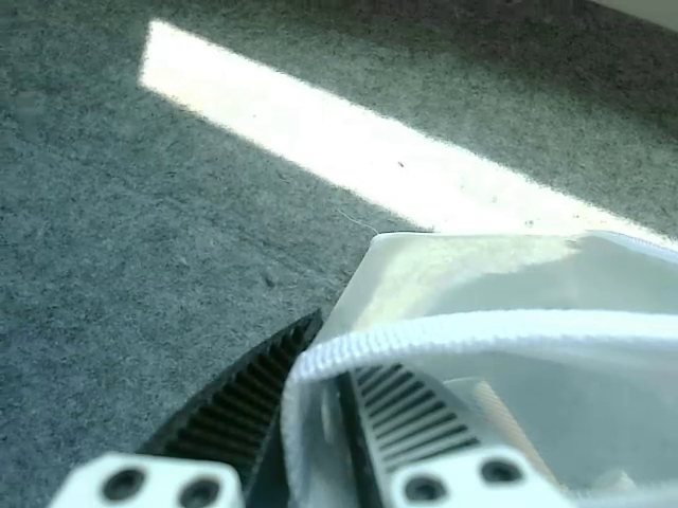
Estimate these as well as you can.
distance camera to the spot at (x=311, y=102) (cm) ... 33.3
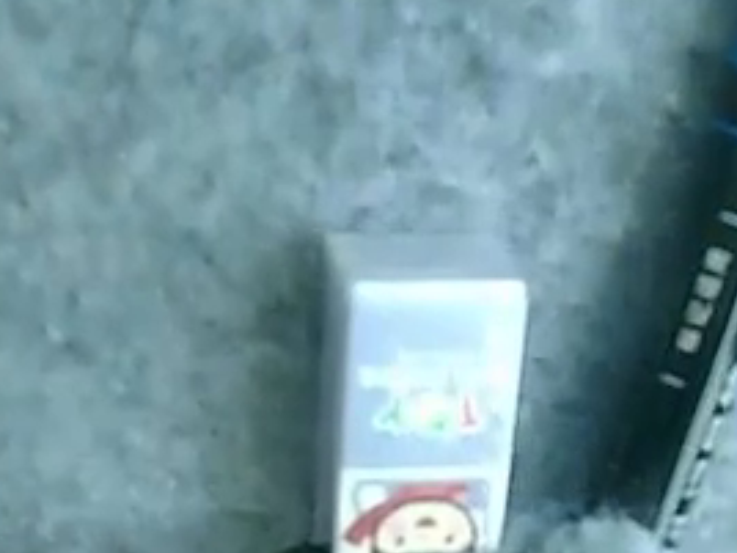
distance camera to the spot at (x=171, y=342) (cm) ... 12.3
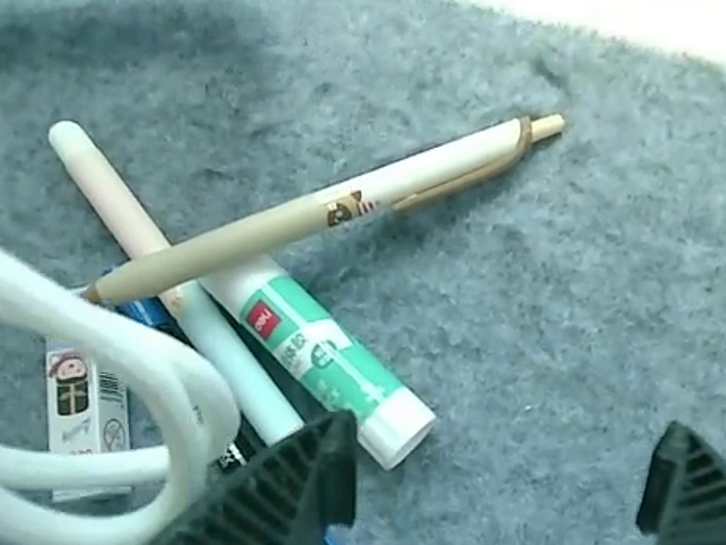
distance camera to the spot at (x=495, y=277) (cm) ... 20.5
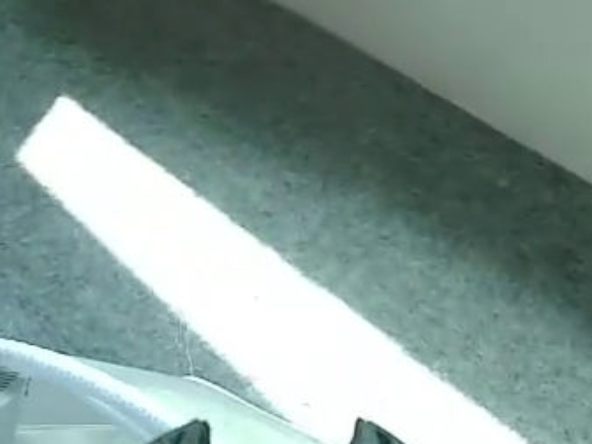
distance camera to the spot at (x=252, y=184) (cm) ... 49.0
